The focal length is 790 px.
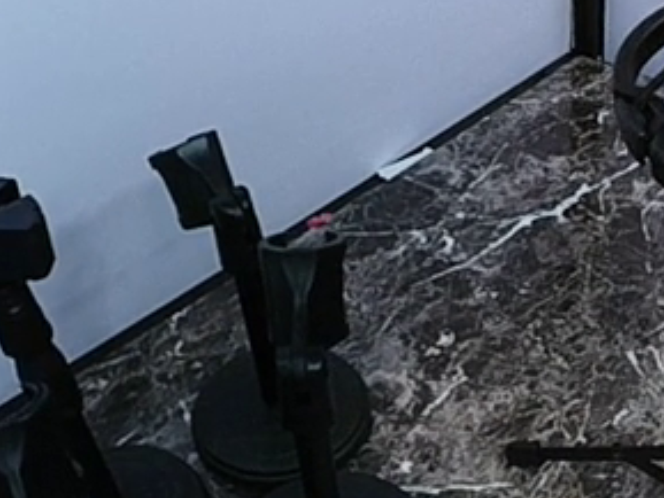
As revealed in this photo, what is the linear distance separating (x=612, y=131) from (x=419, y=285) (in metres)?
0.285

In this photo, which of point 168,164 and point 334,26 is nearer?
point 168,164

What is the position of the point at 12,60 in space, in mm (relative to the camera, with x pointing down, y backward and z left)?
(-119, -455, 197)

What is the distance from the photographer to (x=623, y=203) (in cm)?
63.3

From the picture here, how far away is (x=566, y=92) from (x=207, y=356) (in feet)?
1.563

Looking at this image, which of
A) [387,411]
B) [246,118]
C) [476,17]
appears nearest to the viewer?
[387,411]

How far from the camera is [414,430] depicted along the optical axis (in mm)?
473

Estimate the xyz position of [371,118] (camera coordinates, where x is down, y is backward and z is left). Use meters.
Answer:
(-0.116, -0.701, -0.036)

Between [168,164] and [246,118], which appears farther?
[246,118]

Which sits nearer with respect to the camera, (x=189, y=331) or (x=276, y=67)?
(x=189, y=331)

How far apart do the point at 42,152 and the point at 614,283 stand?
0.412 m

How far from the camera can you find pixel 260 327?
0.433 meters

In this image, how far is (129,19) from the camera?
1.647 ft

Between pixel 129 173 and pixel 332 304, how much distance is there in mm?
275

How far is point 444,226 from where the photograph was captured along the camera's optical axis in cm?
63.4

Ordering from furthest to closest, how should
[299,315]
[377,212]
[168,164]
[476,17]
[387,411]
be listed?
[476,17]
[377,212]
[387,411]
[168,164]
[299,315]

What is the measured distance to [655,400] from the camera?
1.528 ft

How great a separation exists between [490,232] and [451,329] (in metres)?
0.112

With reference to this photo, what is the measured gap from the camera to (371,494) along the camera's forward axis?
419mm

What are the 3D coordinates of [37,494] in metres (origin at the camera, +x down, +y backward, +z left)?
(0.086, -0.251, 0.100)

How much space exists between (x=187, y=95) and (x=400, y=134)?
247 millimetres

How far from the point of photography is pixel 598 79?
81.1cm

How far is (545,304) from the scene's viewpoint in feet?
1.801
